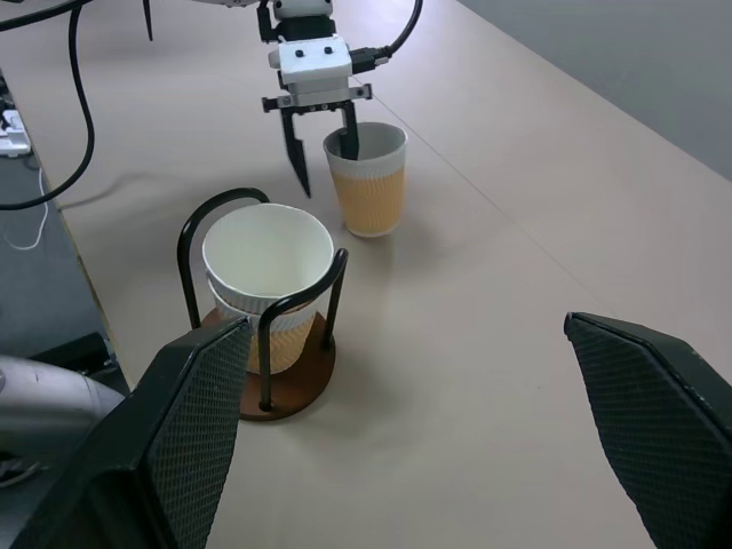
The point at <17, 365> sits 451 mm from the camera.
Taking the point at <486, 365> as the reference, the point at <485, 21> is farther away by 463 mm.
From where the picture was taken, the point at <316, 470> is about 293 mm away.
The Euclidean distance from the point at <486, 365> to the point at <273, 414> measures 174 mm.
Depth-wise, the point at <273, 414> exceeds the point at <716, 486> by 244 mm.
The distance separating the point at <316, 470> and the point at <17, 365> is roughly 355 mm.
Looking through the camera, the point at <685, 361> is about 72 mm away.
The estimated distance from the point at <716, 486> to the point at <685, 361> is 19 mm.
